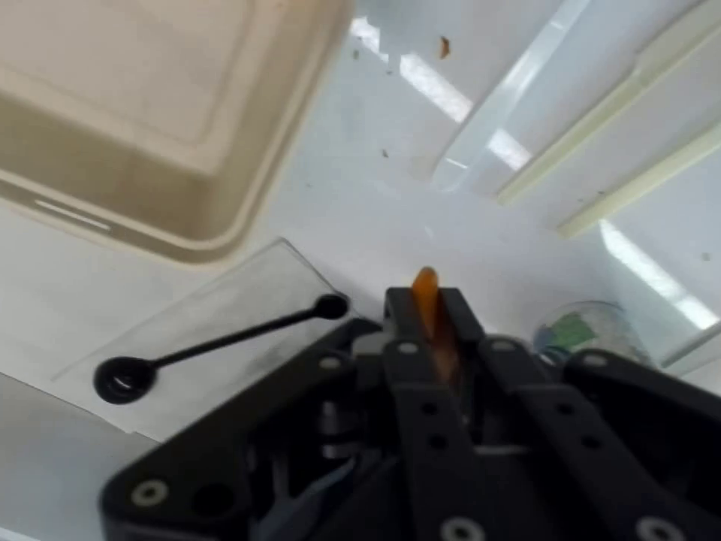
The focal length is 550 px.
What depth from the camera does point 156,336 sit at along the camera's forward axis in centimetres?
36.7

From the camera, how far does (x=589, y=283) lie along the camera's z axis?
1.100 feet

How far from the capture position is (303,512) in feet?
0.37

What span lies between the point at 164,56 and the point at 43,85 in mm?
64

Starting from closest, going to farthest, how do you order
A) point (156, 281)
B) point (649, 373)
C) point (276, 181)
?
point (649, 373), point (276, 181), point (156, 281)

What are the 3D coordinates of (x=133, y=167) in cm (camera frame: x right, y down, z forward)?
(-11.7, -5.3, 27.5)

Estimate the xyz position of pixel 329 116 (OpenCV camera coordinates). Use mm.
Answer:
(-16, -76, 271)

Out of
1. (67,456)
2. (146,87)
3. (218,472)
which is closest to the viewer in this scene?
(218,472)

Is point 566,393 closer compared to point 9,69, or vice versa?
point 566,393

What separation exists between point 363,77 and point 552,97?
0.09 m

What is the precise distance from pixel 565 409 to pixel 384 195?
0.21 metres

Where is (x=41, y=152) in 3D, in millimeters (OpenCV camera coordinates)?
(-155, -57, 258)

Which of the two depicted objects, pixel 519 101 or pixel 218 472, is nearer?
pixel 218 472

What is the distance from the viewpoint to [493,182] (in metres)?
0.29

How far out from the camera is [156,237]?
261 millimetres

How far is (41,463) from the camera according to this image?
0.44 m

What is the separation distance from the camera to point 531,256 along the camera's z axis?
323 millimetres

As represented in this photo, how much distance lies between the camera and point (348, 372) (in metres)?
0.12

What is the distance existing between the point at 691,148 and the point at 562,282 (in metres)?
0.10

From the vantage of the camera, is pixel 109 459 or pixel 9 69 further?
pixel 109 459

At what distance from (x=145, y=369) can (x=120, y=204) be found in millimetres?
161

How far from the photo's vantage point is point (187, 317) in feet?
1.17

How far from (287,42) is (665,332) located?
287 mm
